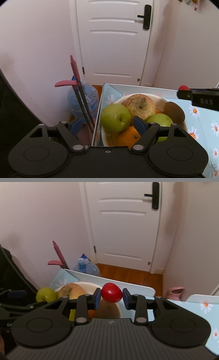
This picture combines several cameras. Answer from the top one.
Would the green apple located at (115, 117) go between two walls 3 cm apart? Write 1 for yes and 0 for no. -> 0
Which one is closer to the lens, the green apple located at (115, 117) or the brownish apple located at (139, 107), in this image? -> the green apple
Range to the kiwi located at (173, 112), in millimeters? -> 192 mm
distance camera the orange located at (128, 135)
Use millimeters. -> 161 mm
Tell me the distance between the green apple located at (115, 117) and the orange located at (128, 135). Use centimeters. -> 4.0 cm
